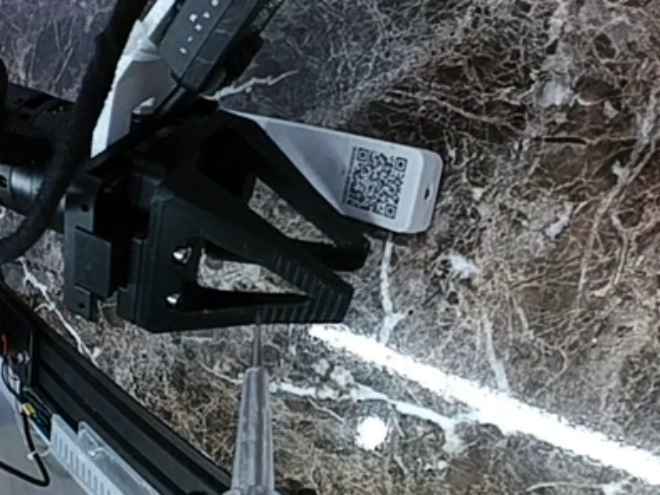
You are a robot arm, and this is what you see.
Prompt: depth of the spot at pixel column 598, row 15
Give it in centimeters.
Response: 19.8 cm

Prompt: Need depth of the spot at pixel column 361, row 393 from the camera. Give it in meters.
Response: 0.275 m

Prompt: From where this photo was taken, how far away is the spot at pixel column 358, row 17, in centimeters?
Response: 26.7 cm

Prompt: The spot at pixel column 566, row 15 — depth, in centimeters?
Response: 20.6 cm

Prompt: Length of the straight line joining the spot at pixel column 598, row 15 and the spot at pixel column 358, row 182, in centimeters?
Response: 12.3 cm

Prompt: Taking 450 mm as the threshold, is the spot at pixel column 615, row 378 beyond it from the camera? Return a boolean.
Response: false

